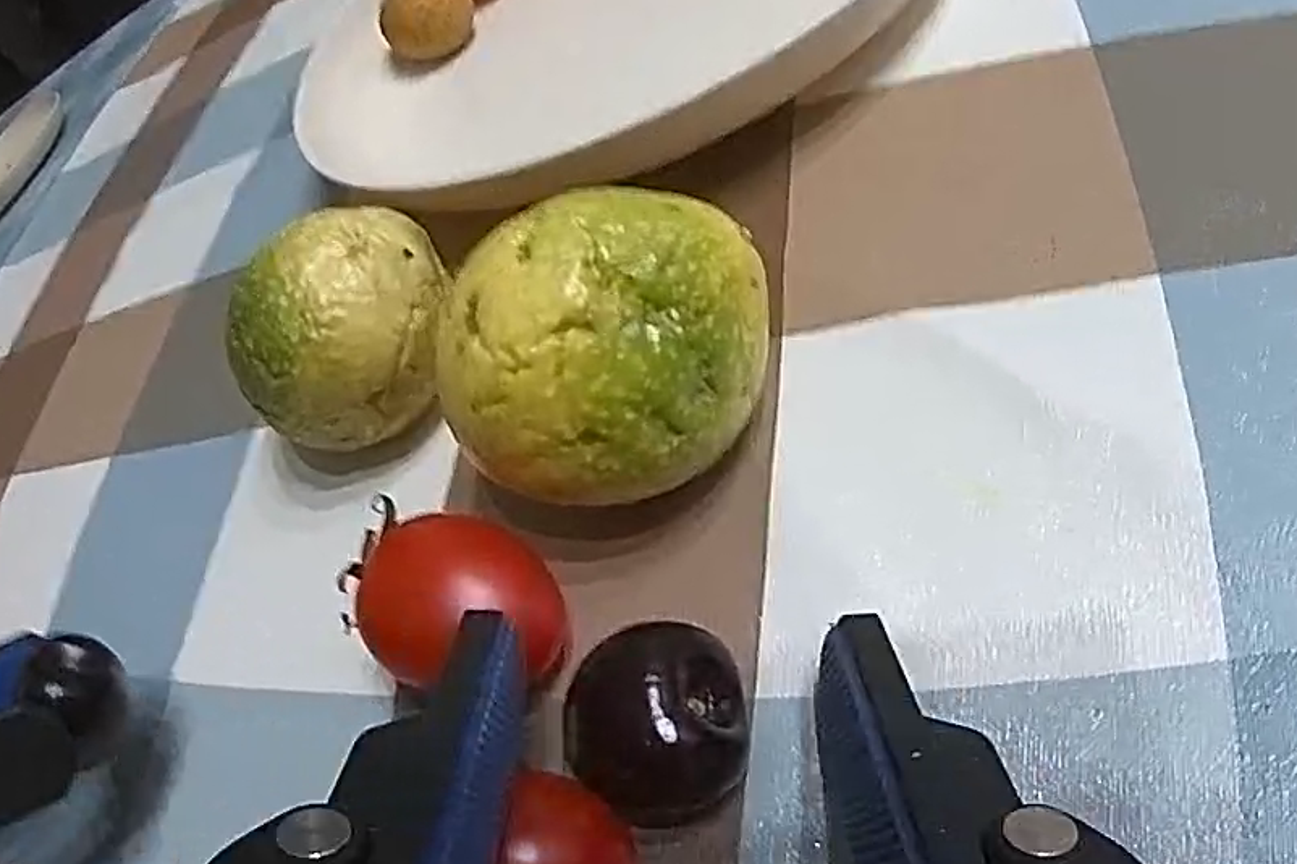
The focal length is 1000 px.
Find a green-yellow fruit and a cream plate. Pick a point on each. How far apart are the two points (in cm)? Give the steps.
Green-yellow fruit: at (605, 340), depth ≈ 13.4 cm
Cream plate: at (650, 33), depth ≈ 24.9 cm
Difference in the image plane ≈ 8.9 cm
Depth difference = 24.9 - 13.4 = 11.5 cm
Straight-line distance = √(difference in the image plane² + depth difference²) = √(8.9² + 11.5²) = 14.5 cm
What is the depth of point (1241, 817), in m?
0.099
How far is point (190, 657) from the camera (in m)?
0.191
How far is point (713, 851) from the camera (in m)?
0.126
